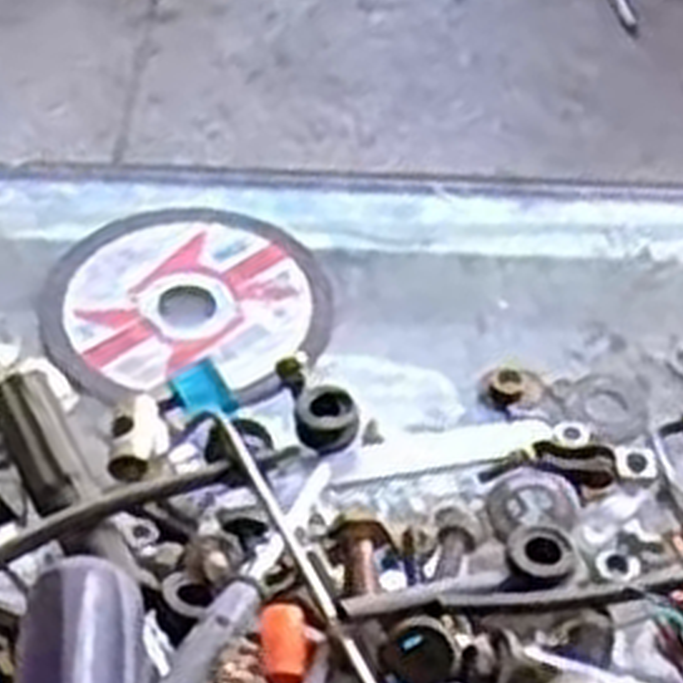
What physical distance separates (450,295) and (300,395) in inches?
2.40

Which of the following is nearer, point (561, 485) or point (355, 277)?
point (561, 485)

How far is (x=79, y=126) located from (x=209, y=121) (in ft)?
0.539

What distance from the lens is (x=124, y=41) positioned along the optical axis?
225.9cm

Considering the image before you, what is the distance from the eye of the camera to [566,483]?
1.336 feet

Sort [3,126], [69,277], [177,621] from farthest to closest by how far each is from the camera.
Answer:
1. [3,126]
2. [69,277]
3. [177,621]

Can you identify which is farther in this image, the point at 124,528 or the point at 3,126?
the point at 3,126

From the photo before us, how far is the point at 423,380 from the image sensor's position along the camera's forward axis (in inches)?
17.22

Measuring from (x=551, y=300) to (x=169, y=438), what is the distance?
0.382 feet

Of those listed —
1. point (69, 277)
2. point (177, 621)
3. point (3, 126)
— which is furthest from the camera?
point (3, 126)

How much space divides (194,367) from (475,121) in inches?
69.94

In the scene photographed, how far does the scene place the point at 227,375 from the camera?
43.2 cm

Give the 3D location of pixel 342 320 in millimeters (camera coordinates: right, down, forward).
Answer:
(0, -6, 452)

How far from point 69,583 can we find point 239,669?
0.043 metres

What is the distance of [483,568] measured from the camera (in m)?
0.387

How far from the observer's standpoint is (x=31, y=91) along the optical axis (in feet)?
7.146

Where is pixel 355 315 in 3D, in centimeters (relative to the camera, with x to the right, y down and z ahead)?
(0.4, -0.7, 45.4)

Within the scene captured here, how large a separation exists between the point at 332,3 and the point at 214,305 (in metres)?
1.933

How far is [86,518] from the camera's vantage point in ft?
1.267

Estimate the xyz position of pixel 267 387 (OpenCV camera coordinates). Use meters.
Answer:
(-0.019, 0.012, 0.427)

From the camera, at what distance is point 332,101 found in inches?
85.63

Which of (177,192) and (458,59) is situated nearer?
(177,192)

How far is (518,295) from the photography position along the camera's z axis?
0.462 metres
